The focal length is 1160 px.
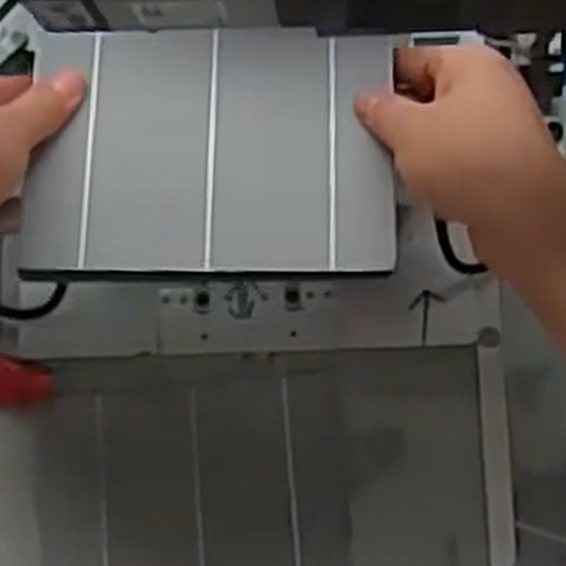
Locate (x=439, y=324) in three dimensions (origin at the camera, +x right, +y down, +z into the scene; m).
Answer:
(0.087, 0.023, 0.648)

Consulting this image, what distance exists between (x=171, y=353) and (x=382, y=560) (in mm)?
161

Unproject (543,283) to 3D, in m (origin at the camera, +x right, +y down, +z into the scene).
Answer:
(0.091, 0.000, 0.404)

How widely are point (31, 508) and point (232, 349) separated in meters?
0.139

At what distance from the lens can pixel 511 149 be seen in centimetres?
40.9

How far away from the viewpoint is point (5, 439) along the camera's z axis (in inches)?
26.00

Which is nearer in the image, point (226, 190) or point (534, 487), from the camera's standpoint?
point (226, 190)

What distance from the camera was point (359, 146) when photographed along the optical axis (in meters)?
0.491

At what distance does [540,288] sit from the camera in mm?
406

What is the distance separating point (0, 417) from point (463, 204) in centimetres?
34.3

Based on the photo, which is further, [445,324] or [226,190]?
[445,324]

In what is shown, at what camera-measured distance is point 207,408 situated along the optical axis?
0.656 metres

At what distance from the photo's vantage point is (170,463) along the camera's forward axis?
2.152ft

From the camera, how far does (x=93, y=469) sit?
65.7 cm

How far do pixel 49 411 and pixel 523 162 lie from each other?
34.9 cm

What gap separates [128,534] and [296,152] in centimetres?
26.5

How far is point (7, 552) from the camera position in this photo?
2.161 feet

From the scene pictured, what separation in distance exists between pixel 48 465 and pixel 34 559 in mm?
50

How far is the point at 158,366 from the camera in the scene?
655 mm

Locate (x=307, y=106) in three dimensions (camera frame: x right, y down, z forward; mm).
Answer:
(11, -77, 498)
